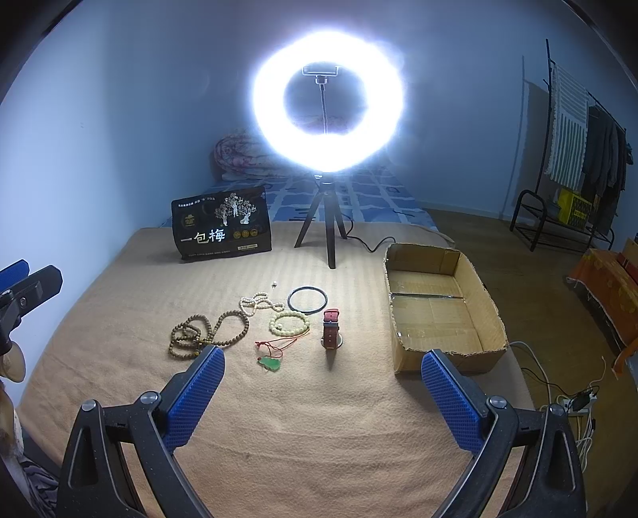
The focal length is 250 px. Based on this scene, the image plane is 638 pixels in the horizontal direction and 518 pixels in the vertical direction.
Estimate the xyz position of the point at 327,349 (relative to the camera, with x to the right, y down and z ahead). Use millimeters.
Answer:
(10, 107, 350)

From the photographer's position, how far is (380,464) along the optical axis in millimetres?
212

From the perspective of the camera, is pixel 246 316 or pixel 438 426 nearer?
pixel 438 426

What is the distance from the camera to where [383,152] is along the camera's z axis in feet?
5.084

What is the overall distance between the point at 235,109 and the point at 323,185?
4.448 feet

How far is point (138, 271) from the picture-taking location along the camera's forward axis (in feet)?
1.661

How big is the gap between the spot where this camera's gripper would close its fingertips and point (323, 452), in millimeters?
191

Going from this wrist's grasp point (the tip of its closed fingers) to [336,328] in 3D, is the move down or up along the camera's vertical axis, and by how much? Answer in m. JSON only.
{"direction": "down", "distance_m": 0.032}

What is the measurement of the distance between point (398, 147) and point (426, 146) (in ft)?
0.720

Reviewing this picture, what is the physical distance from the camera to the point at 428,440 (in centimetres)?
22.9

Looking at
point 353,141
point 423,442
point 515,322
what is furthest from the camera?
point 515,322

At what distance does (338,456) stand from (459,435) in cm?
21.9

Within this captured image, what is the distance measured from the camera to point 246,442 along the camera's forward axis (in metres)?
0.233

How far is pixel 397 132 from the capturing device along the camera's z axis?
4.780 feet

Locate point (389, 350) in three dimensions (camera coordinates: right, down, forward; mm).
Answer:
(102, 110, 346)

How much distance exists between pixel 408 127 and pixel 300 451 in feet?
6.050

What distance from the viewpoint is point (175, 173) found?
84.6 cm

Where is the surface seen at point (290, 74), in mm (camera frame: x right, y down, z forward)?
(-57, -379, 341)

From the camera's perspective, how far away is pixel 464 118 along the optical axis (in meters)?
1.297

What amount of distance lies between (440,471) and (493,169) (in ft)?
6.902

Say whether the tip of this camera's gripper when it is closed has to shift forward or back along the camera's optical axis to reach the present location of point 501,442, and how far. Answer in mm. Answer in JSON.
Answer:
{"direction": "back", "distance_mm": 87}

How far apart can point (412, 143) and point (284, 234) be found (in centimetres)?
140.9

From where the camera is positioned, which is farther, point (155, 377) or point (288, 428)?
point (155, 377)

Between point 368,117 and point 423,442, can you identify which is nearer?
point 423,442

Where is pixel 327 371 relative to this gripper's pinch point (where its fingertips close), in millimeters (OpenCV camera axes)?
(8, 94, 190)

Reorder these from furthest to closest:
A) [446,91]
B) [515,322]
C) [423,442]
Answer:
[446,91], [515,322], [423,442]

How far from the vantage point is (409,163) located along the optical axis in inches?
62.28
